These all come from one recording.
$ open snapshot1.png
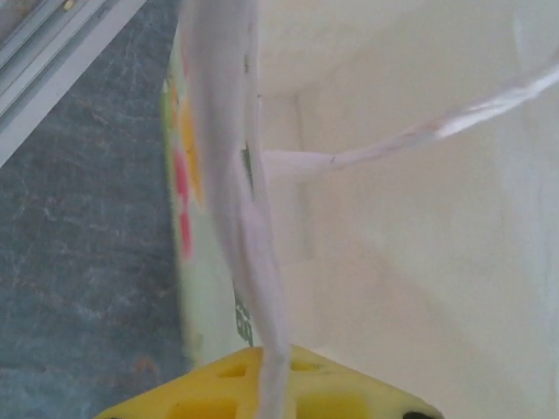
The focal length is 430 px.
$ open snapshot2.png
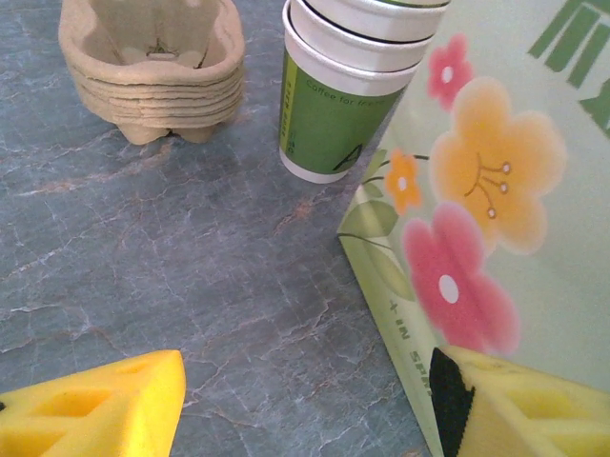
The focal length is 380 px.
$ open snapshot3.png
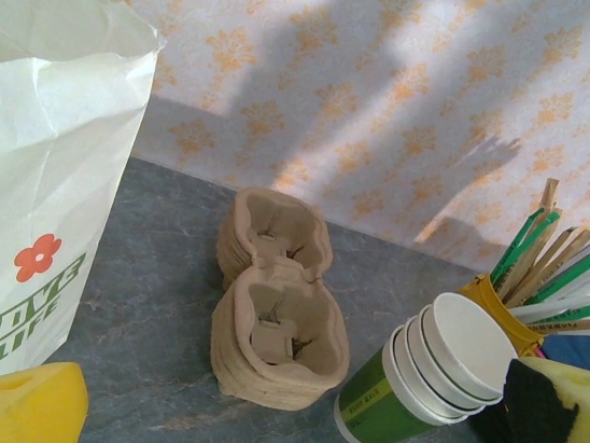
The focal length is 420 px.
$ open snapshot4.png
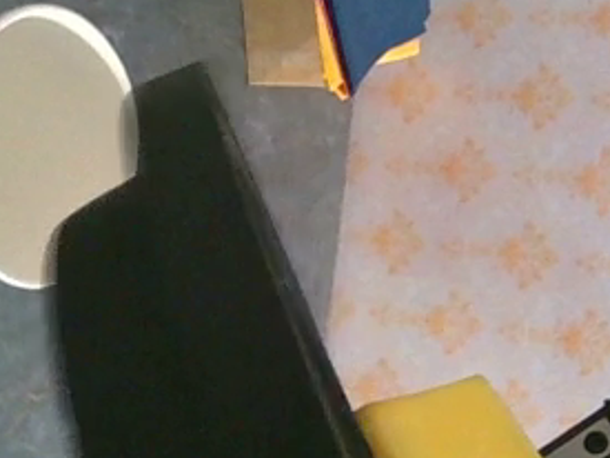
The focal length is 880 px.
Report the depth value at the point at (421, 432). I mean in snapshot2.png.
21.3 cm
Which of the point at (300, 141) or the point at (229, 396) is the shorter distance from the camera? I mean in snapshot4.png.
the point at (229, 396)
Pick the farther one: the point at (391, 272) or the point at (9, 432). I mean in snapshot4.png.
the point at (391, 272)
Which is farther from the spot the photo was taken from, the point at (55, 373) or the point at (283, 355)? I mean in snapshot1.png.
the point at (55, 373)
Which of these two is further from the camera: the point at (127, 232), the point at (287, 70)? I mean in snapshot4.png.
the point at (287, 70)
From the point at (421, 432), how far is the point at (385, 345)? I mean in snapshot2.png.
5.2 cm
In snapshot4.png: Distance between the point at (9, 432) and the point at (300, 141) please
34.3 cm
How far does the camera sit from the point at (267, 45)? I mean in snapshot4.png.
59.1 cm
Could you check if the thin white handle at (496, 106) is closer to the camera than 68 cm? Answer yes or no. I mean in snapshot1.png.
yes
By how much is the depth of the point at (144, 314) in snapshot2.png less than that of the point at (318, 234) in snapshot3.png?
23.5 cm
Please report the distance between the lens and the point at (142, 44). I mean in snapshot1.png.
35.0 cm
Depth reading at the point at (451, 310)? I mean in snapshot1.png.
30.9 cm
